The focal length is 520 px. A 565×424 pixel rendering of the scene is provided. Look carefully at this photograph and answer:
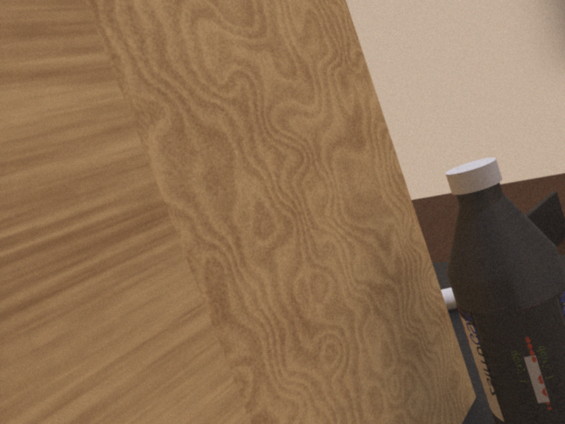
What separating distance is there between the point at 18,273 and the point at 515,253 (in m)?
0.25

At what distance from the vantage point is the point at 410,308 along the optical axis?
382mm

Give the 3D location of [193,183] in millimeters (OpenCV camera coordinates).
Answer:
(-43, -14, 252)

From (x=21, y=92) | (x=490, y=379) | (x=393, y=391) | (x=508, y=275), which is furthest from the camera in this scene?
(x=393, y=391)

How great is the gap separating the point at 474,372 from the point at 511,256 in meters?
0.22

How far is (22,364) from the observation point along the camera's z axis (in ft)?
0.58

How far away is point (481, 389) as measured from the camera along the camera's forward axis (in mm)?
443

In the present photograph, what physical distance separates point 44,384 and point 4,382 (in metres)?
0.01

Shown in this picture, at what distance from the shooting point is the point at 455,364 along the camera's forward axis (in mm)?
418

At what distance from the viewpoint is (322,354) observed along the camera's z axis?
30.0cm

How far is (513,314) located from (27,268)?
250 mm

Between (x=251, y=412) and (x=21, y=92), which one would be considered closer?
(x=21, y=92)

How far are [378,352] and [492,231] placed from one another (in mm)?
109

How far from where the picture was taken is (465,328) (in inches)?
12.87

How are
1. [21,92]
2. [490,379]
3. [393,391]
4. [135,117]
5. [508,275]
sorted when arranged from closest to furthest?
[21,92] → [135,117] → [508,275] → [490,379] → [393,391]

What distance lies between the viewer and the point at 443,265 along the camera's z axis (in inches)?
30.71

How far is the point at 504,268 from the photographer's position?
0.29 meters

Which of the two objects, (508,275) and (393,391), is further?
(393,391)

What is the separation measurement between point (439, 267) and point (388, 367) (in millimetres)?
461

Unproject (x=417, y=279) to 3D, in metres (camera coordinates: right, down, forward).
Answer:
(0.103, 0.052, 0.397)

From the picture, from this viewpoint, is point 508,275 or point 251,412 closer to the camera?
point 251,412

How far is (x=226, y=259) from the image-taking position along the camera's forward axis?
0.26 metres

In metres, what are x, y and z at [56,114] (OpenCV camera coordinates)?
(-0.088, -0.038, 0.202)
